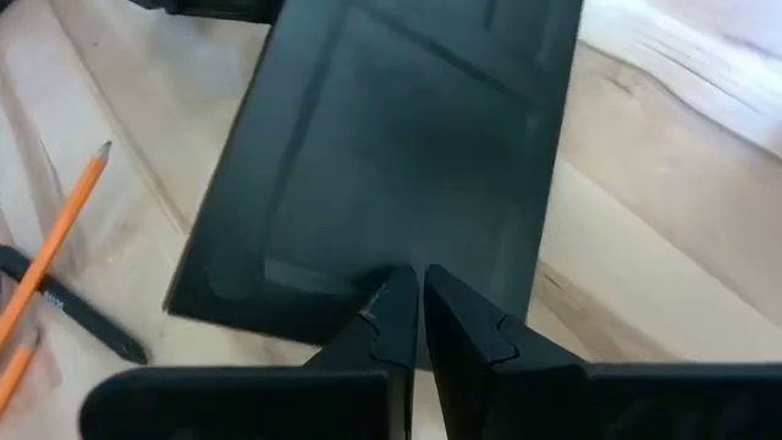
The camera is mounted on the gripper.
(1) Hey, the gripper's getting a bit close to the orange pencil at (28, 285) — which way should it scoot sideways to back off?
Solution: Right
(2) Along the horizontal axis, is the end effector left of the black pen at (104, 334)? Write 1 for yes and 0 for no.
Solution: 0
